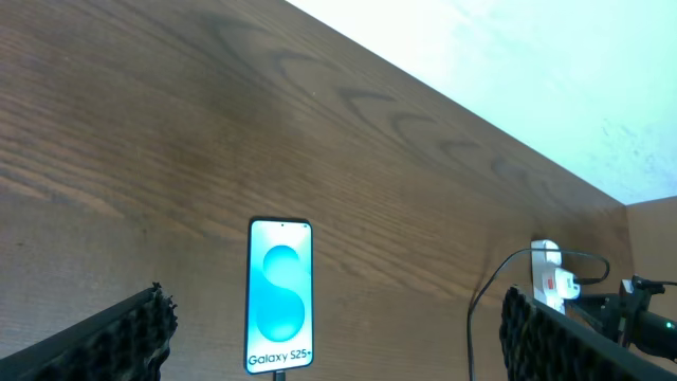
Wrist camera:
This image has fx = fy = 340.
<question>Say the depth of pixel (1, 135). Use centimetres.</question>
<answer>29.1 cm</answer>
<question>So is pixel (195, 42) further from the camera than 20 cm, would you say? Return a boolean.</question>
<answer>true</answer>
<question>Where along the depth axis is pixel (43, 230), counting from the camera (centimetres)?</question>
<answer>29.0 cm</answer>
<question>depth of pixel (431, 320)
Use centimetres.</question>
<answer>48.3 cm</answer>
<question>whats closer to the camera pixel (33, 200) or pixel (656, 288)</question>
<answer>pixel (33, 200)</answer>
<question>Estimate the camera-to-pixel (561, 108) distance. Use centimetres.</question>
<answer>61.2 cm</answer>
